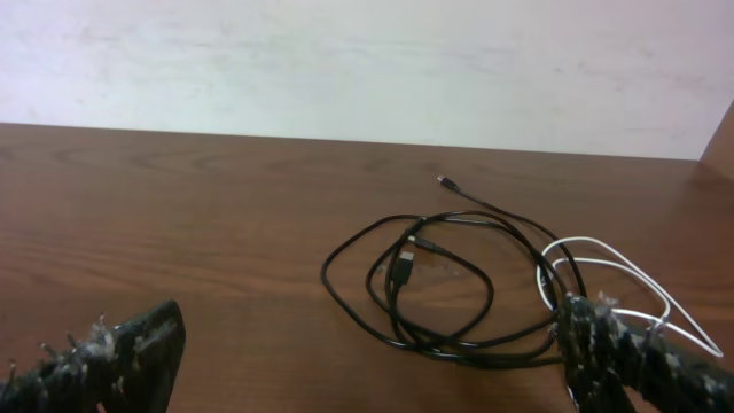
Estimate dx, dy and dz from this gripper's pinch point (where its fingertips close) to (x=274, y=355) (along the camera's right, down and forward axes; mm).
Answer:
(-65, 76, 178)

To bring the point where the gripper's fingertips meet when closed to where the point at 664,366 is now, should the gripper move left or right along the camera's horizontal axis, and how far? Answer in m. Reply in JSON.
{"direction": "right", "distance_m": 0.050}

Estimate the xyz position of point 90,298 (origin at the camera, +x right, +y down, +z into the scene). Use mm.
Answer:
(-229, 79, 308)

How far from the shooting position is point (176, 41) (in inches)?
20.94

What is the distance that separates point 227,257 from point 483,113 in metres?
0.429

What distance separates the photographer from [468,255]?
38.0 centimetres

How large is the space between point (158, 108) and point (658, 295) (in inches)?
26.99

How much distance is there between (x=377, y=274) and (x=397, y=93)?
1.045 feet

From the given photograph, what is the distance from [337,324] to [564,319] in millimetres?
232

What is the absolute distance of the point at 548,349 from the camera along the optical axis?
0.286 metres

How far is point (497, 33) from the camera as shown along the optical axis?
516mm

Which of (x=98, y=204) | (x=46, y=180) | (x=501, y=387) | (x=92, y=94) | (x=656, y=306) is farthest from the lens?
(x=92, y=94)

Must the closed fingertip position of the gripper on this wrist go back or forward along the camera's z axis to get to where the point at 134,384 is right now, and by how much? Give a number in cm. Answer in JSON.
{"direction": "back", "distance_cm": 2.0}

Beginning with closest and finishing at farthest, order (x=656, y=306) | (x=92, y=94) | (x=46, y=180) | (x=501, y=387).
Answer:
(x=501, y=387) → (x=656, y=306) → (x=46, y=180) → (x=92, y=94)

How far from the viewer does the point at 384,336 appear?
0.288 metres

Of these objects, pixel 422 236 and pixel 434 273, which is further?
pixel 422 236

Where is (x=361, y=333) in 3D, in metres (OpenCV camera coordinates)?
(-0.001, 0.101, 0.293)

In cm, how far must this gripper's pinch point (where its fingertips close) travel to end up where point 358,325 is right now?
21.4

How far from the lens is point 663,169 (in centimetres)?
57.6

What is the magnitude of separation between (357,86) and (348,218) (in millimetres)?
235

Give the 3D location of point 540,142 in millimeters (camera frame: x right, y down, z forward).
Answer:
(287, -100, 600)

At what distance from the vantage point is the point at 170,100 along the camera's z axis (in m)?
0.576

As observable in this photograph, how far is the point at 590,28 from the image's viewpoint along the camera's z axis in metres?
0.512

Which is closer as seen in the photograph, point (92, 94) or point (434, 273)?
point (434, 273)

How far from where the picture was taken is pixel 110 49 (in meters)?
0.540
